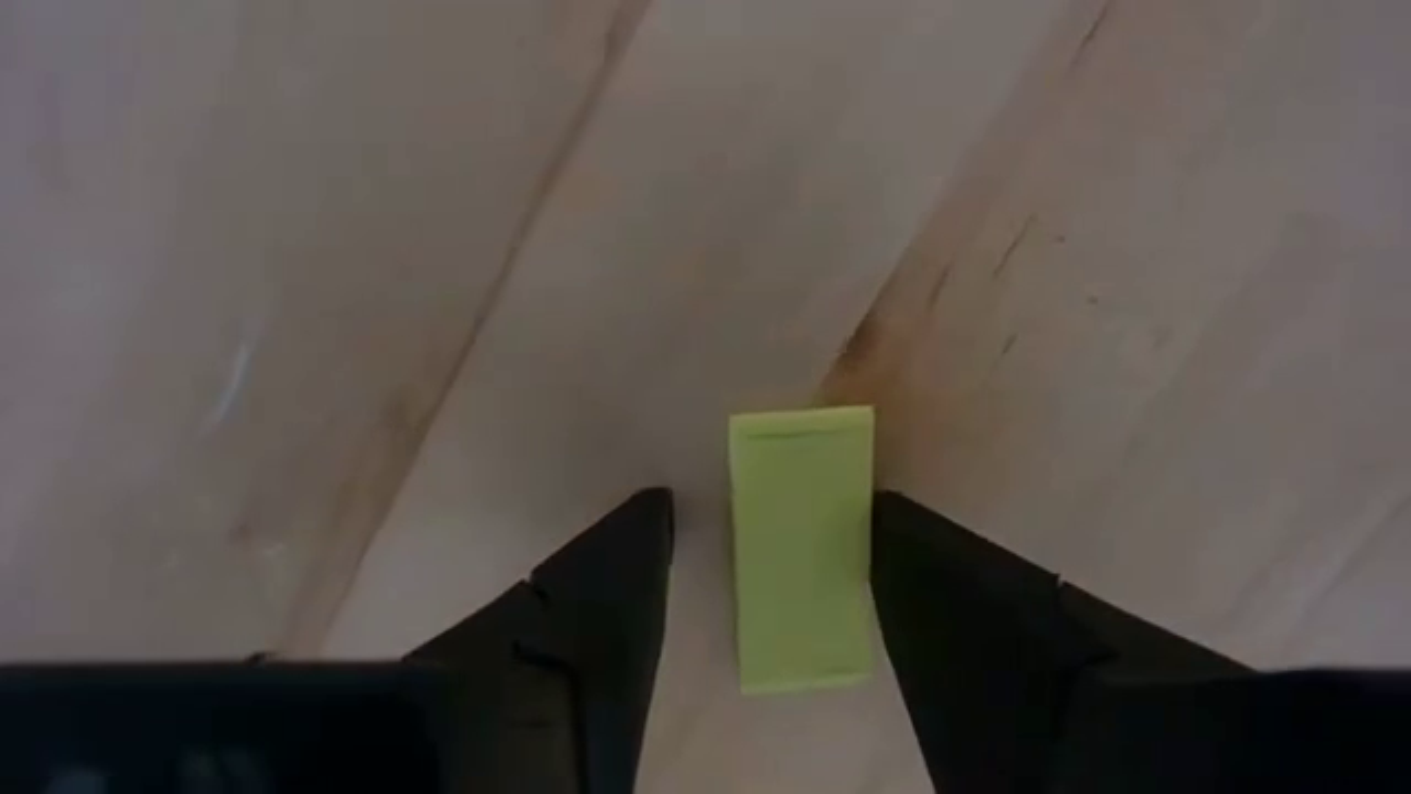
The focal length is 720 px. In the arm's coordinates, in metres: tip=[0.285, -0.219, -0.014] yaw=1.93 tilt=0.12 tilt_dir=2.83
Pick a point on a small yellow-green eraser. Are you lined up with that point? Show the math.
Small yellow-green eraser: at (801, 451)
Spot straight below the gripper: (776, 527)
Error right in the image ≈ 0.001 m
Error up in the image ≈ 0.015 m
Image right, in the arm's axes = (cos(yaw), sin(yaw)) = (cos(1.93), sin(1.93)) = (-0.352, 0.936)
Image up, in the arm's axes = (-sin(yaw), cos(yaw)) = (-0.936, -0.352)
Move = error right × image right + error up × image up = 0.001 × (-0.352, 0.936) + 0.015 × (-0.936, -0.352) = (-0.014, -0.004) m
Target = tip + move = (0.285, -0.219) + (-0.014, -0.004) = (0.271, -0.223) m
Distance to move = √((-0.014)² + (-0.004)²) = 0.015 m
Lined up (within 0.02 m)? 0.015 < 0.02, so yes
